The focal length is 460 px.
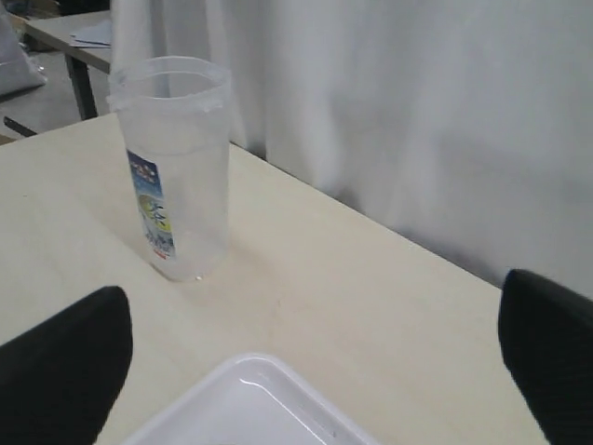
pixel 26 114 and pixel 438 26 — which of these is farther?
pixel 26 114

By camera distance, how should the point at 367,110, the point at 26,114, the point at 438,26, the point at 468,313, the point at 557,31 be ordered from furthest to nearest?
the point at 26,114 > the point at 367,110 > the point at 468,313 > the point at 438,26 > the point at 557,31

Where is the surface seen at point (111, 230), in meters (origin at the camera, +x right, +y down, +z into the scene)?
(-0.179, 0.007, 0.446)

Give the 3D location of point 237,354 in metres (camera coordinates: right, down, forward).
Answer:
(-0.043, 0.097, 0.343)

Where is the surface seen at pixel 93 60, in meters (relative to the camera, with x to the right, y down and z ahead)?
(-0.375, -0.299, 0.844)

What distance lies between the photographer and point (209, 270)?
0.406 meters

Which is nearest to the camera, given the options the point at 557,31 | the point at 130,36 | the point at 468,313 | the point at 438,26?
the point at 557,31

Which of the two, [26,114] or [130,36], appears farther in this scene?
[26,114]

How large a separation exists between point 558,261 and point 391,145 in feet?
0.554

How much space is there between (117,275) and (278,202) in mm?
179

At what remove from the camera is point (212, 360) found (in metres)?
0.338

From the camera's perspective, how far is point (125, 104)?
30.0 cm

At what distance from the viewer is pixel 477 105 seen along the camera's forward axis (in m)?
0.358

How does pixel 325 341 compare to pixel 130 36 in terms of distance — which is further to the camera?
pixel 130 36

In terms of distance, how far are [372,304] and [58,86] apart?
2.631 meters

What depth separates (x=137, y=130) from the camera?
1.011 feet

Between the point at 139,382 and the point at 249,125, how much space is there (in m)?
0.340

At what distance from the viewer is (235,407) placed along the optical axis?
0.309 m

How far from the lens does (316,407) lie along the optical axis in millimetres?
303

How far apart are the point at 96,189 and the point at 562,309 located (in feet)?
1.599

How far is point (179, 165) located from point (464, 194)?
24.4 cm

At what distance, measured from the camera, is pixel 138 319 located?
36.4cm

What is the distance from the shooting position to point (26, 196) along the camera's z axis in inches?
18.90
